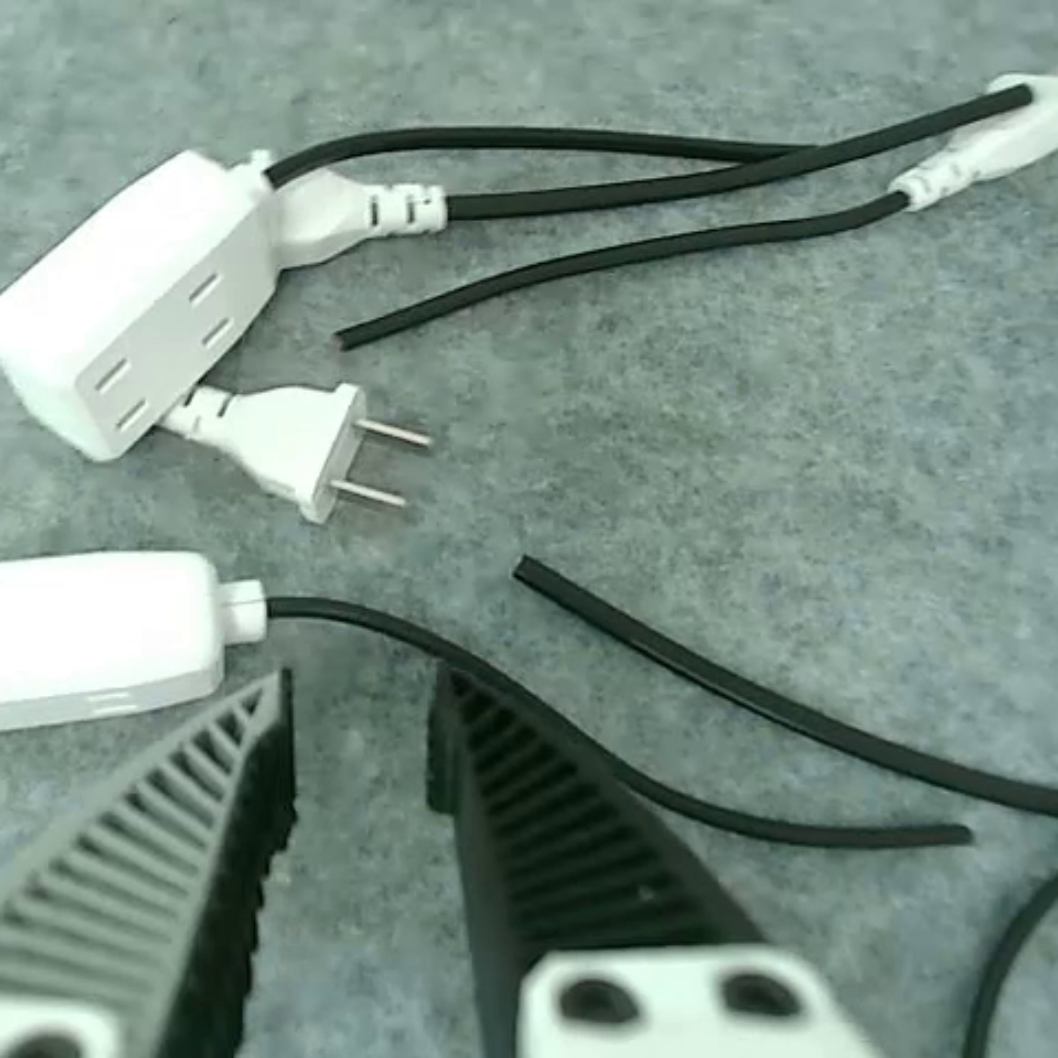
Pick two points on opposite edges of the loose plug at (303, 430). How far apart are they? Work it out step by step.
Actual span ≈ 2.2 cm
Opposite edges: (264, 491), (329, 391)
Span in the image = sqrt((329 - 264)^2 + (491 - 391)^2) = 119 px
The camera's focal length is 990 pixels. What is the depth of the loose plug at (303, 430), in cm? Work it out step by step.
Depth = focal length * actual span / span in the image = 990 * 2.2 / 119 = 18.3 cm
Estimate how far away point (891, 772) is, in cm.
17.9
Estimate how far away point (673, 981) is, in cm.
7.9
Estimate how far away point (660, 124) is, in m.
0.227
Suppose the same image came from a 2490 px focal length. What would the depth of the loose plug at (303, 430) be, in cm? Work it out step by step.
Depth = focal length * actual span / span in the image = 2490 * 2.2 / 119 = 46.0 cm
